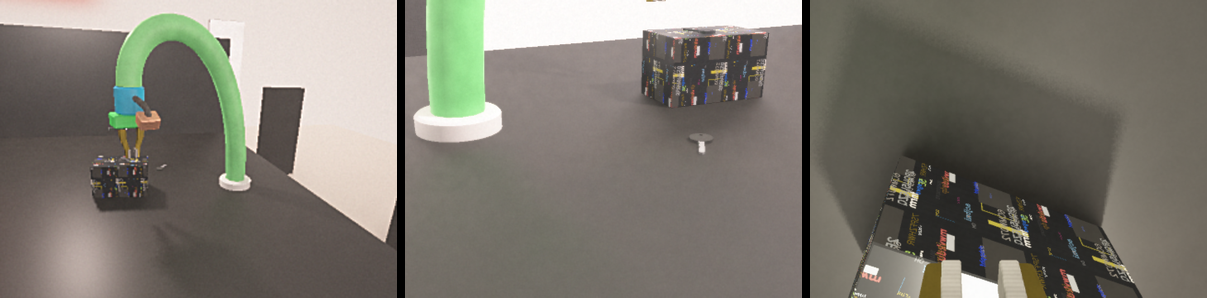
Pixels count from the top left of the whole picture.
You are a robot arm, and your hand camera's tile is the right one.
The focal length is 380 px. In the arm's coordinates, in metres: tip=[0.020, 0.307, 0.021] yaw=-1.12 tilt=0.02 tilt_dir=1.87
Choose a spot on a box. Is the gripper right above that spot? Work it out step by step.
Box: at (981, 238)
Going straight down, the gripper lands at: (969, 134)
Error right in the picture: about 0.006 m
Error up in the picture: about -0.032 m
Picture right, in the arm's axes = (cos(yaw), sin(yaw)) = (cos(-1.12), sin(-1.12)) = (0.436, -0.900)
Picture up, in the arm's axes = (-sin(yaw), cos(yaw)) = (0.900, 0.436)
Move = error right * picture right + error up * picture up = 0.006 * (0.436, -0.900) + (-0.032) * (0.900, 0.436) = (-0.026, -0.019) m
New position = tip + move = (0.020, 0.307) + (-0.026, -0.019) = (-0.006, 0.288) m
Distance to move = sqrt((-0.026)^2 + (-0.019)^2) = 0.032 m
Lined up (within 0.02 m)? 0.032 >= 0.02, so no
